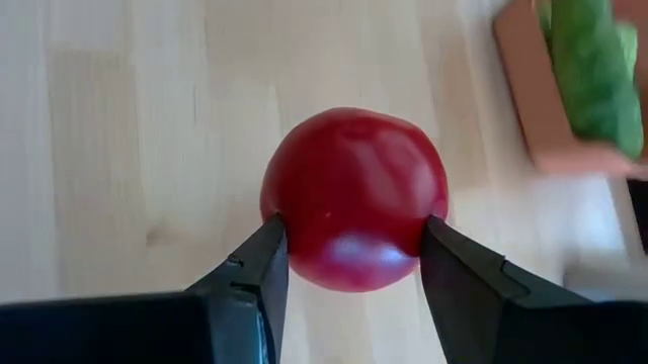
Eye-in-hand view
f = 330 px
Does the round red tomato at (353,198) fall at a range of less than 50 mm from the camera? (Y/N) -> N
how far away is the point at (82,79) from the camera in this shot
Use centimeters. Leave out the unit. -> 20.3
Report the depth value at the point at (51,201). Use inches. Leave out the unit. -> 7.5
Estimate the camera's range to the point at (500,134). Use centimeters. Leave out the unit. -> 30.4
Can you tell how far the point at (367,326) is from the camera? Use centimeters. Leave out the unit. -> 24.0
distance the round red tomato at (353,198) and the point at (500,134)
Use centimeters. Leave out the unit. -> 26.4
